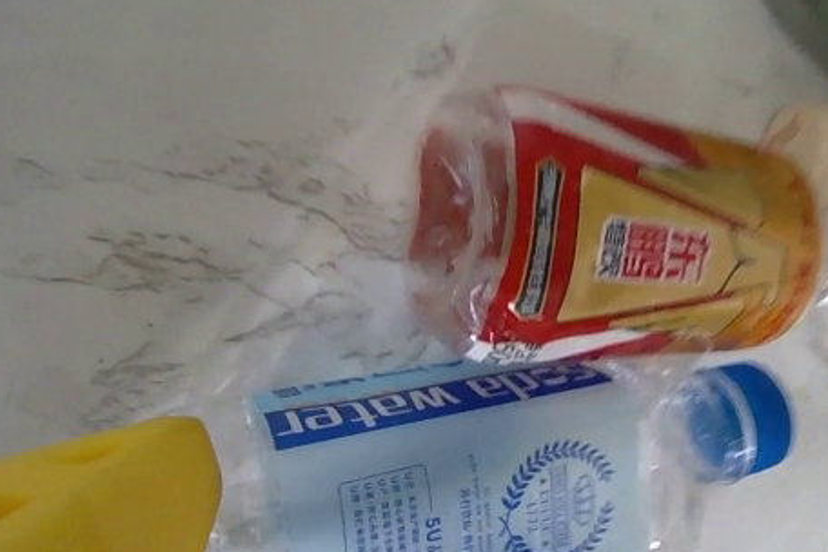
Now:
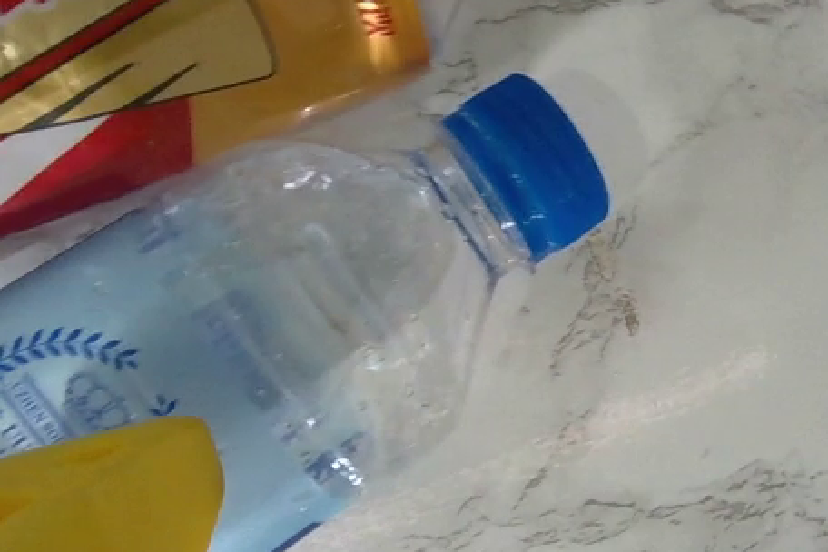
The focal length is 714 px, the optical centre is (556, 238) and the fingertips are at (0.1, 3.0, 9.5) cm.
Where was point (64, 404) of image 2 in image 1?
[572, 489]
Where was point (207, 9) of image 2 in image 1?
[724, 309]
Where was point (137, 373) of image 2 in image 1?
[606, 485]
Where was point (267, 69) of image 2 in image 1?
[712, 337]
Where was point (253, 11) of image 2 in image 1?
[736, 316]
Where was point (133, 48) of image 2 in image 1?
[690, 313]
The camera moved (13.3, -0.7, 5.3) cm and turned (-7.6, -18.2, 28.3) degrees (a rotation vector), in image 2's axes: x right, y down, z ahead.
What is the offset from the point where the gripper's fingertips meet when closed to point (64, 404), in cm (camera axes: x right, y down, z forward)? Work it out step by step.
In image 1: (572, 489)
Lens distortion: small
With the camera's turn undone = (572, 489) rotated by (7.6, 18.2, -28.3) degrees = (898, 310)
Parallax in x = 898 - 64 = 834 px
Pixels from centre = 898 - 556 = 342 px
Depth = (focal length * move right - pixels from centre * move ahead) / parallax = (714 * 13.3 - 342 * 5.3) / 834 = (9496.2 - 1812.6) / 834 = 7683.6 / 834 = 9.2 cm
Right of the camera ≈ -6.5 cm
Down from the camera ≈ 2.2 cm
Offset = (right, down, depth) - fingertips = (-6.5, 2.2, 9.2) - (0.1, 3.0, 9.5) = (-6.6, -0.8, -0.3) cm
If I closed now, would that point be between the fingertips? no
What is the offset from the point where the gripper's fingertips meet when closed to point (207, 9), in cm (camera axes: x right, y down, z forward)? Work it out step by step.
In image 1: (724, 309)
Lens distortion: small
With the camera's turn undone = (724, 309) rotated by (7.6, 18.2, -28.3) degrees = (976, 59)
Parallax in x = 976 - 207 = 769 px
Pixels from centre = 976 - 556 = 420 px
Depth = (focal length * move right - pixels from centre * move ahead) / parallax = (714 * 13.3 - 420 * 5.3) / 769 = (9496.2 - 2226) / 769 = 7270.2 / 769 = 9.5 cm
Right of the camera = (x - centre x) * depth / focal length = (207 - 556) * 9.5 / 714 = -4.6 cm
Down from the camera = (y - centre y) * depth / focal length = (9 - 238) * 9.5 / 714 = -3.0 cm
Offset = (right, down, depth) - fingertips = (-4.6, -3.0, 9.5) - (0.1, 3.0, 9.5) = (-4.7, -6.0, 0.0) cm
If I closed now, would that point be between the fingertips? no
